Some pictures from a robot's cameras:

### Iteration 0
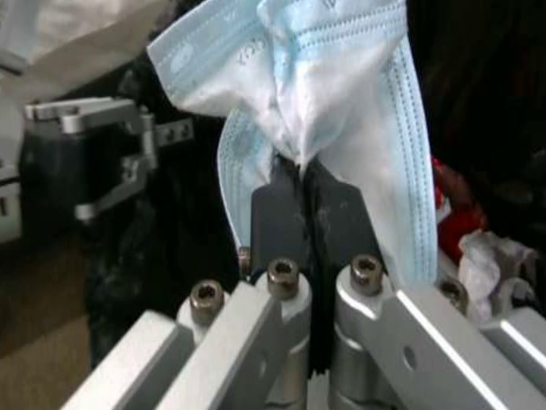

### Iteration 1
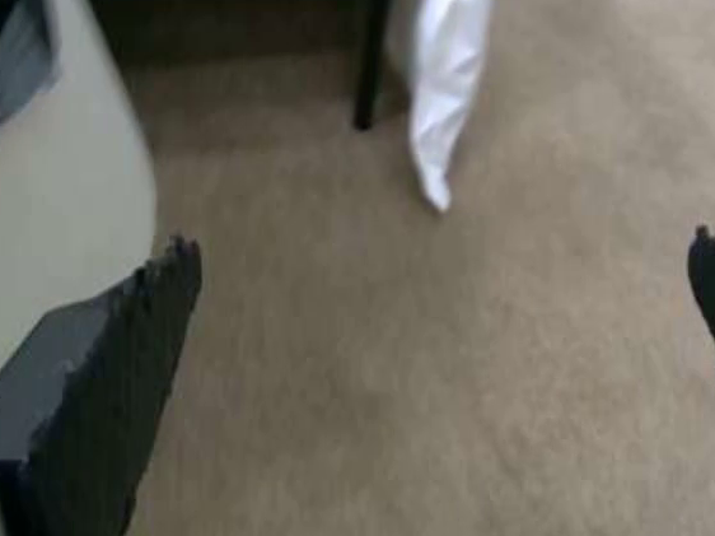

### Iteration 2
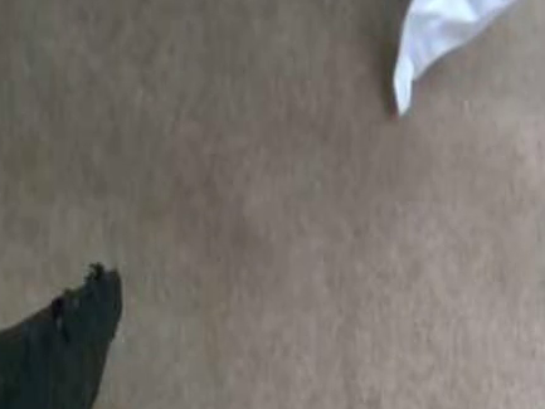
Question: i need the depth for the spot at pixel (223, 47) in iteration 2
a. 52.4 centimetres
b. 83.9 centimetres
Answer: a

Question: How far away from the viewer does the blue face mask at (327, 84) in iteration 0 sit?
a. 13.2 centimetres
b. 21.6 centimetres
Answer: a

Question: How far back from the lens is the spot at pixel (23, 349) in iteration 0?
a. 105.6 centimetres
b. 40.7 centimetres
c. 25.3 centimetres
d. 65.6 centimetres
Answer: d

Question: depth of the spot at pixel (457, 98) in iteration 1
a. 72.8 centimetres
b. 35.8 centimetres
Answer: a

